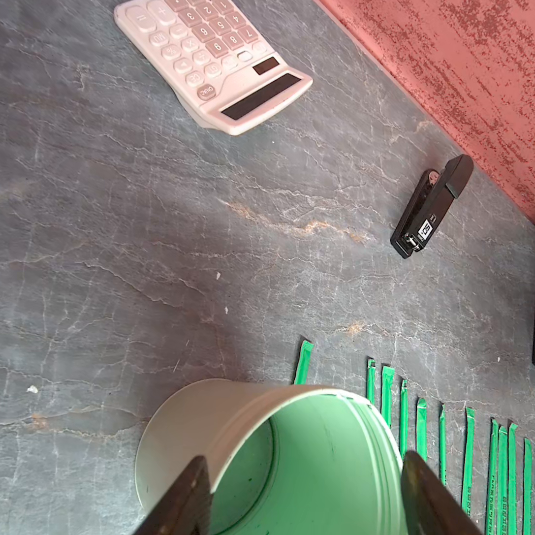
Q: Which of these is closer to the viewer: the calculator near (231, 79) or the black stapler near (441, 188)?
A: the calculator
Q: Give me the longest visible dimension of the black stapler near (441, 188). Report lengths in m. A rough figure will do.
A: 0.15 meters
